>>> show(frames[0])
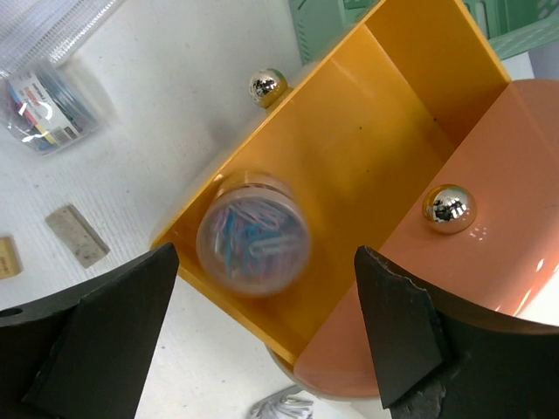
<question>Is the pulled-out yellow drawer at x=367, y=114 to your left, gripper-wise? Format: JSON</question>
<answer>{"result": false}</answer>
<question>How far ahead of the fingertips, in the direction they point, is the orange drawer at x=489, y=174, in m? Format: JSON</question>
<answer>{"result_m": 0.040}</answer>
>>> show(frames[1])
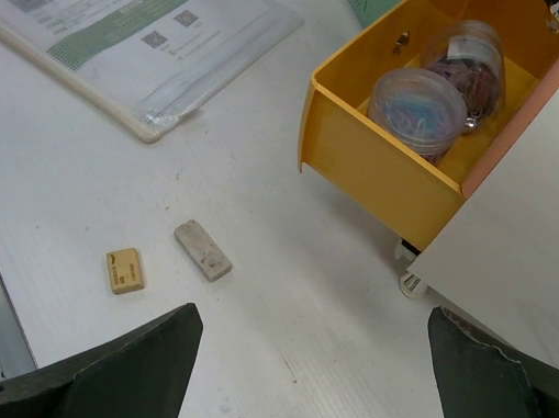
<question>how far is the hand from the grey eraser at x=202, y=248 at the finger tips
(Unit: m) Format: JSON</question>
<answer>{"result_m": 0.227}</answer>
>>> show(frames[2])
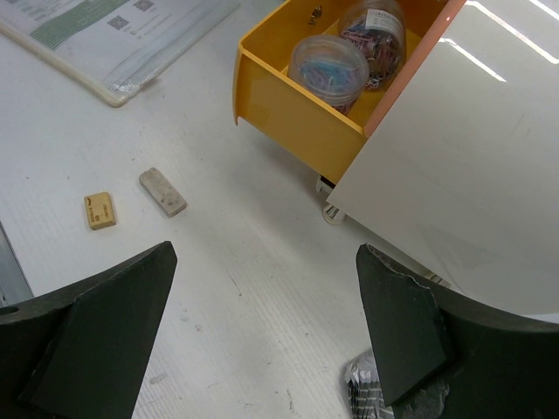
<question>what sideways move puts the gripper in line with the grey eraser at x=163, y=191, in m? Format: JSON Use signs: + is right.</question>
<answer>{"right_m": -0.113}</answer>
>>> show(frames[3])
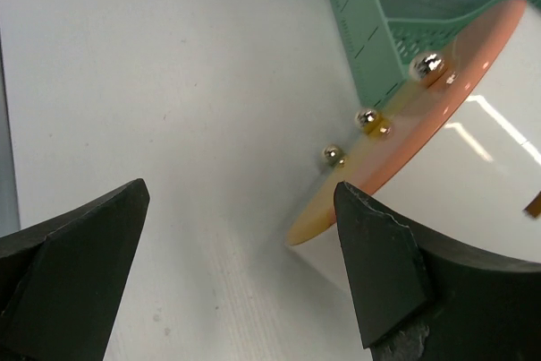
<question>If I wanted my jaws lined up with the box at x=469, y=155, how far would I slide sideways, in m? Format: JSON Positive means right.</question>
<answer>{"right_m": 0.105}</answer>
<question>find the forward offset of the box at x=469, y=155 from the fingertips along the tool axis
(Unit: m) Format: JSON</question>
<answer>{"result_m": 0.019}</answer>
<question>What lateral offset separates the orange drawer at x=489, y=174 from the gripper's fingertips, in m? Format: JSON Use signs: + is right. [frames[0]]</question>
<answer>{"right_m": 0.109}</answer>
